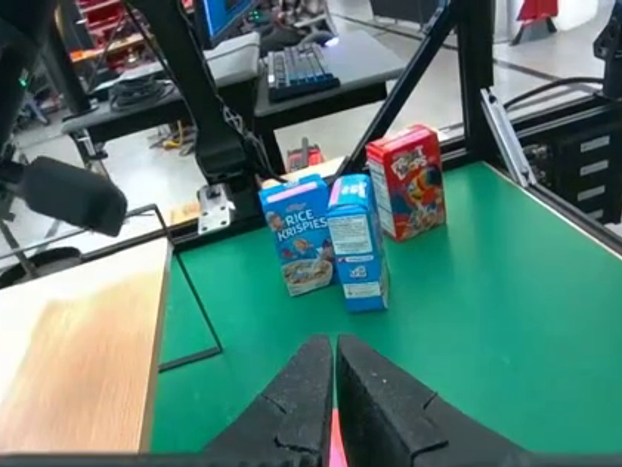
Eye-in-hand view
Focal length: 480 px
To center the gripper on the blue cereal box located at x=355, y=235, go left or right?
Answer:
right
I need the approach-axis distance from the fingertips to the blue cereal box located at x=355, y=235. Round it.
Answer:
13 inches
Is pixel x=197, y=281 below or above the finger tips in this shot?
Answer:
above
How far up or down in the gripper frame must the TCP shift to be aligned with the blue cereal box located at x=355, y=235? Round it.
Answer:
down by 3 inches
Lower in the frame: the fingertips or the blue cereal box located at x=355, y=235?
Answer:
the fingertips
